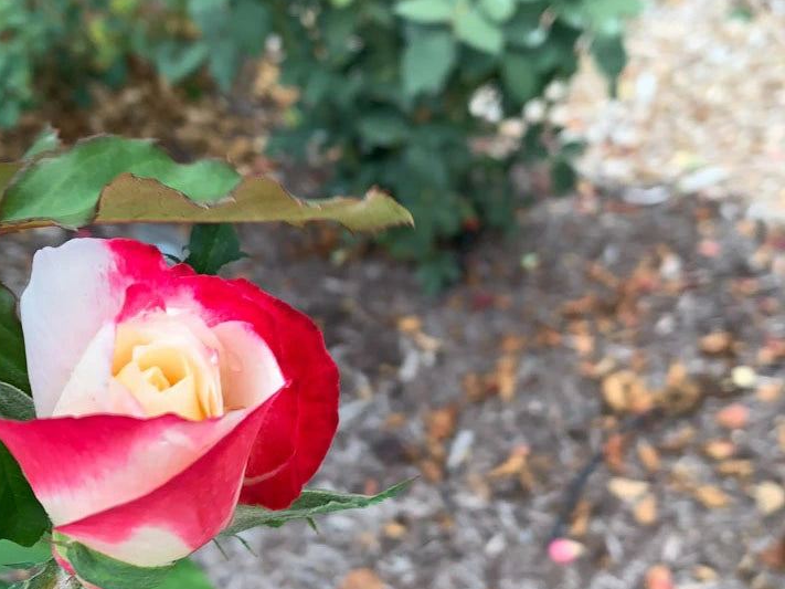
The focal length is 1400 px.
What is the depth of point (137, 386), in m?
0.291
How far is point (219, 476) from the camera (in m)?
0.290
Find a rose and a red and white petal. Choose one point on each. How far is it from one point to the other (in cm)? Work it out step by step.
Rose: at (162, 398), depth ≈ 28.9 cm
Red and white petal: at (108, 455), depth ≈ 28.5 cm
Difference across the image ≈ 1.5 cm
Depth difference = 28.9 − 28.5 = 0.4 cm
Distance = √(difference across the image² + depth difference²) = √(1.5² + 0.4²) = 1.6 cm
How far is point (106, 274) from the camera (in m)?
0.309
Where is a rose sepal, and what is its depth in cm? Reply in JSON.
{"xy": [105, 569], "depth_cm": 30.4}
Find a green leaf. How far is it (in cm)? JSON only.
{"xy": [245, 204], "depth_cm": 31.6}
